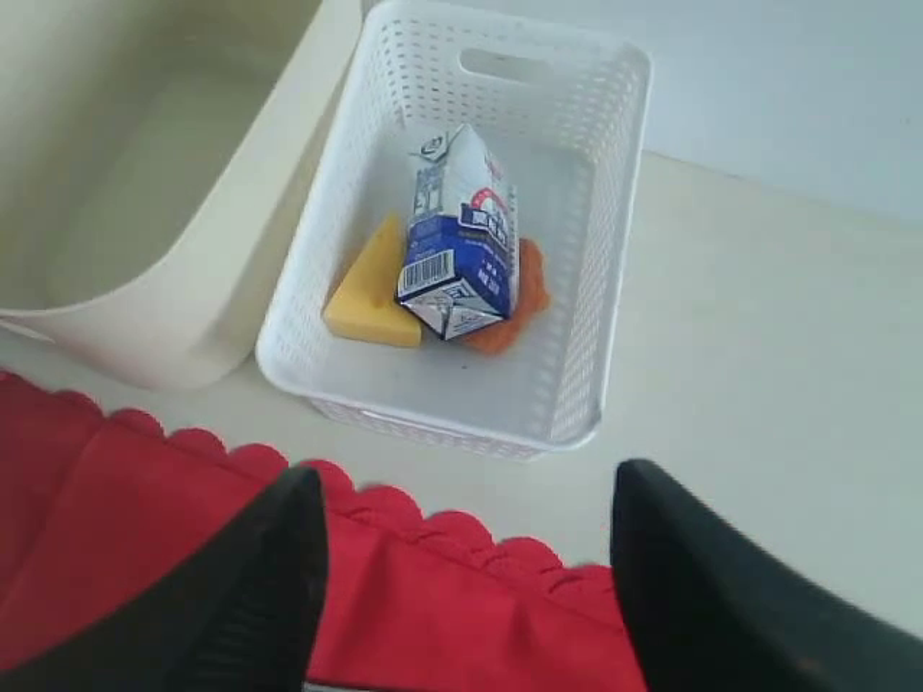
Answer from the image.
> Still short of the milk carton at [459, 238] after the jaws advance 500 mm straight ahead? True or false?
false
